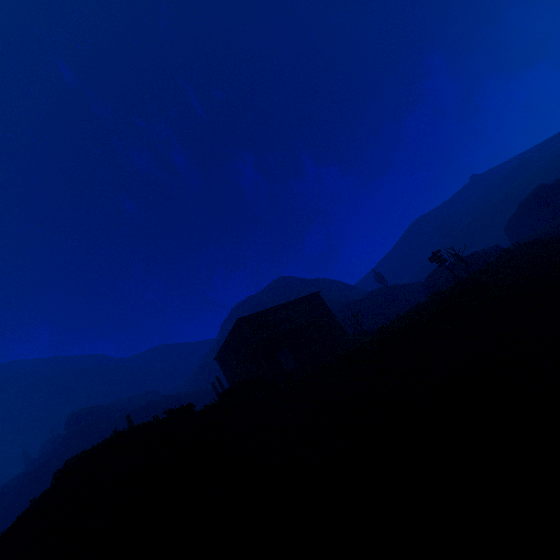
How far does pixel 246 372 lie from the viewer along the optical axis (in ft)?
86.0

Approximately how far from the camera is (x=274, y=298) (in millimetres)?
72764

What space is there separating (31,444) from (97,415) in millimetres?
28307

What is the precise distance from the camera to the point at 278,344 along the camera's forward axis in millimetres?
25180

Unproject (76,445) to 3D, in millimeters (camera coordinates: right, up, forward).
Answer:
(-30830, -25227, 44043)

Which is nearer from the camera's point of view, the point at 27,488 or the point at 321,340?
the point at 321,340

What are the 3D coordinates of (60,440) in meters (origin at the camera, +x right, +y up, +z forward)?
(-38.44, -28.25, 51.01)

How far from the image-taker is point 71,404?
76.3m

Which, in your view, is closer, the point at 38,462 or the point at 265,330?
the point at 265,330

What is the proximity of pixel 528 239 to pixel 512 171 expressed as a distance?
60254 mm

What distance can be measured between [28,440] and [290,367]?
70.7 metres

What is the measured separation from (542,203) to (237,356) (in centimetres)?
4591

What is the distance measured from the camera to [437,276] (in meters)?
39.9

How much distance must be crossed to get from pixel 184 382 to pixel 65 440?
29.4m

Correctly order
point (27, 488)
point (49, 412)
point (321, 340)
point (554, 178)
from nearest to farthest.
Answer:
1. point (321, 340)
2. point (27, 488)
3. point (554, 178)
4. point (49, 412)

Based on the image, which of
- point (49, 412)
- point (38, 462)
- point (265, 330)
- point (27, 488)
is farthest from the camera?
point (49, 412)

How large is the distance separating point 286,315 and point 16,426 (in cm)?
8239

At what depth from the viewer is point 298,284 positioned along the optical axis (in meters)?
77.2

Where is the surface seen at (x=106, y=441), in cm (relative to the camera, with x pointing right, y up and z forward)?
(-616, -576, 1034)

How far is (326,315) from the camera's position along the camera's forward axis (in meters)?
29.7

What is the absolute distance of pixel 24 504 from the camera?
3842cm

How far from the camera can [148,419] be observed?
45.3 meters
